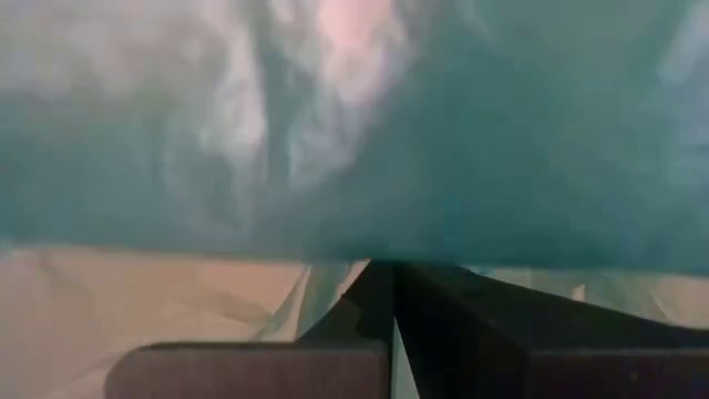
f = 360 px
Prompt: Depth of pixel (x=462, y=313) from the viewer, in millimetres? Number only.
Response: 60

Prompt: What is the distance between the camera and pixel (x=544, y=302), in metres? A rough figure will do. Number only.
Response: 0.06

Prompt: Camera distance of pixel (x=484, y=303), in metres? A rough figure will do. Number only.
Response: 0.06

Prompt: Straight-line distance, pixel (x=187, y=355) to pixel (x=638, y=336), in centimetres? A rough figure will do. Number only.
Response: 5

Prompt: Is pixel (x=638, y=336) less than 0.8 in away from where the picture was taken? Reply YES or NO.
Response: NO

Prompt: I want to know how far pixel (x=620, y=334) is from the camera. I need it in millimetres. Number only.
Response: 46

